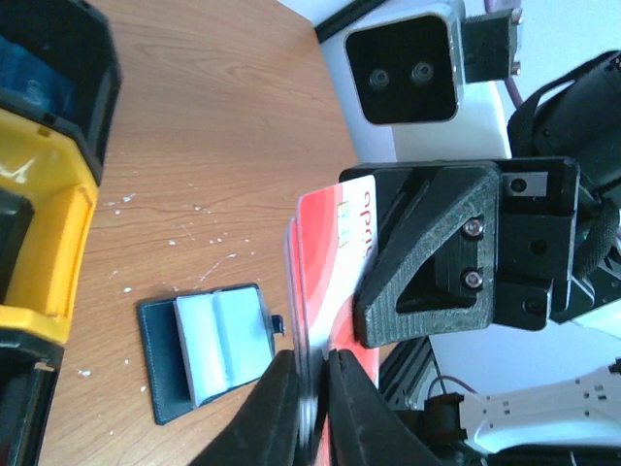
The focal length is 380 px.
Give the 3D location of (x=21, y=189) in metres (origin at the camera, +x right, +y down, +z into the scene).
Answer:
(-0.208, -0.032, 0.273)

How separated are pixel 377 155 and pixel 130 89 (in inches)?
23.00

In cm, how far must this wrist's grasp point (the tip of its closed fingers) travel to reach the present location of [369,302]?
2.7

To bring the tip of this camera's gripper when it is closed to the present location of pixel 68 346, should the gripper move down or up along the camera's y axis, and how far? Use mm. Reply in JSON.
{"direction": "down", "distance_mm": 49}

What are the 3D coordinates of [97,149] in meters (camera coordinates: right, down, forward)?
(-0.168, -0.067, 0.302)

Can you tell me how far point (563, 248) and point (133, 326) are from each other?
1.039ft

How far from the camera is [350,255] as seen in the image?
11.1 cm

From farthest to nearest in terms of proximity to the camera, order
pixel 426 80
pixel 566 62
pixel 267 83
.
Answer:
pixel 566 62
pixel 267 83
pixel 426 80

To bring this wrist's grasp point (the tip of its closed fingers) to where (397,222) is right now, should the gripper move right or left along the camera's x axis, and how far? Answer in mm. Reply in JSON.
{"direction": "right", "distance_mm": 32}

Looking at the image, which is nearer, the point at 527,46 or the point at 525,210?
the point at 525,210

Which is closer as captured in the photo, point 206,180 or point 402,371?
point 206,180

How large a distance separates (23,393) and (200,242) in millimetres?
215

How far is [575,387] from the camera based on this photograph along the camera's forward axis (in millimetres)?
422

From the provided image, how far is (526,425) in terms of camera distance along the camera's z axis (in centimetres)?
43.9

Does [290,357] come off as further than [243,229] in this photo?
No

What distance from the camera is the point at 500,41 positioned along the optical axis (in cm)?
13.4

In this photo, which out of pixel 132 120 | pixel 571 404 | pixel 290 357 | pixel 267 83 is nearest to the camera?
pixel 290 357

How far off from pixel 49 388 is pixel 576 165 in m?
0.30

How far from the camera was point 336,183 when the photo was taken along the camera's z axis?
0.72 m

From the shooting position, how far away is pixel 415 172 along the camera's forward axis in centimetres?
16.0

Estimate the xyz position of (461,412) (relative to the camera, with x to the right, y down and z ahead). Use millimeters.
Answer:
(209, 241, 510)

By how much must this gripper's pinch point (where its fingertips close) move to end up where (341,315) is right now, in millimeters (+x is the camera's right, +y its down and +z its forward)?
(8, -12, 10)

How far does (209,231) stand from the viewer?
0.43m

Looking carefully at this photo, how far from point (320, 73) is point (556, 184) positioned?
2.385 ft

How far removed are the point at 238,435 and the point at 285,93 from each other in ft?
2.15

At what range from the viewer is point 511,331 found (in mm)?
782

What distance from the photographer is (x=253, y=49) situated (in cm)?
61.0
